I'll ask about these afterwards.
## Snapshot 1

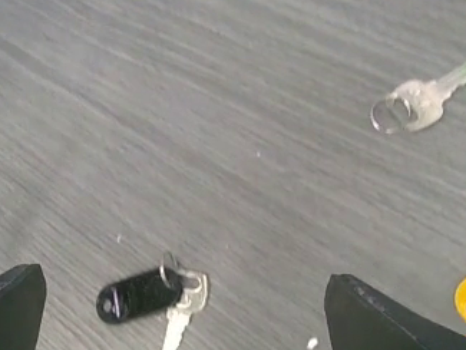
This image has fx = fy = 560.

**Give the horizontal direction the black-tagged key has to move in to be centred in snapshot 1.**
right

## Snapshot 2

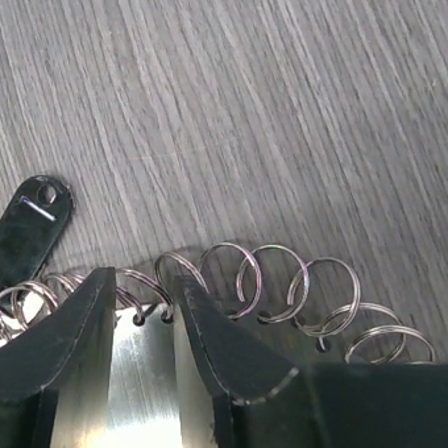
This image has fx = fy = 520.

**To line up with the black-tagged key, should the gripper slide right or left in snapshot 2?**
left

